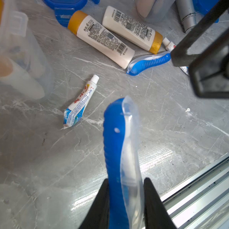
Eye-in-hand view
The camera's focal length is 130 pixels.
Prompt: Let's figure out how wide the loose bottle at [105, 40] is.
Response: 1.5 in

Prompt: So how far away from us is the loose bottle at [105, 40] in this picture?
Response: 8.7 in

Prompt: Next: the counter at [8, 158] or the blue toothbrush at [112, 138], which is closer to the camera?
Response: the blue toothbrush

